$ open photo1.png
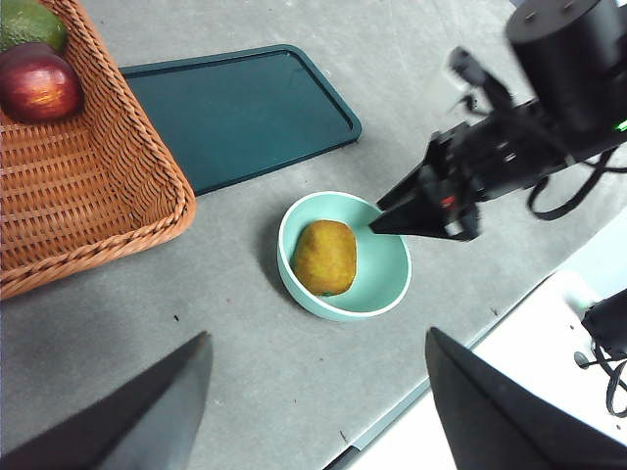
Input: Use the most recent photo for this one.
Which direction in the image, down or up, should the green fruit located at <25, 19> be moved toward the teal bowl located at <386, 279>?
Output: Down
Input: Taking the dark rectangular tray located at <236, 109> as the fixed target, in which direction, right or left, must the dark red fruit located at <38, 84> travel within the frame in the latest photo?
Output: Right
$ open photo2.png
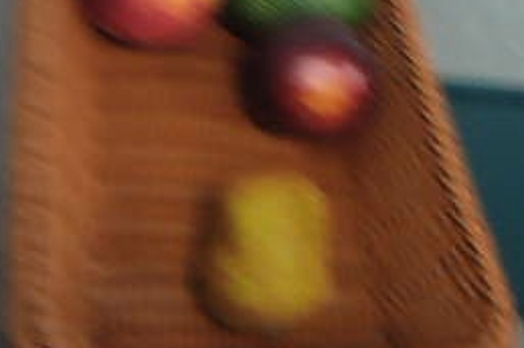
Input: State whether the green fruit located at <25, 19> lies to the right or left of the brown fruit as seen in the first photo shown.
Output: Left
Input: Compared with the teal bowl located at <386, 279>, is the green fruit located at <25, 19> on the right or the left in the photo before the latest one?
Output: Left
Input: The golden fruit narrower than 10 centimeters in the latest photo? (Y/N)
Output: Y
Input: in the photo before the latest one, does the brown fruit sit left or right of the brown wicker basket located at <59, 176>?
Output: Right
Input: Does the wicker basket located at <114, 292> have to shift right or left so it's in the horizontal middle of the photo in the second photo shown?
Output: Right
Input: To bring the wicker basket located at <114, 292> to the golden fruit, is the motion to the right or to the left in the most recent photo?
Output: Right
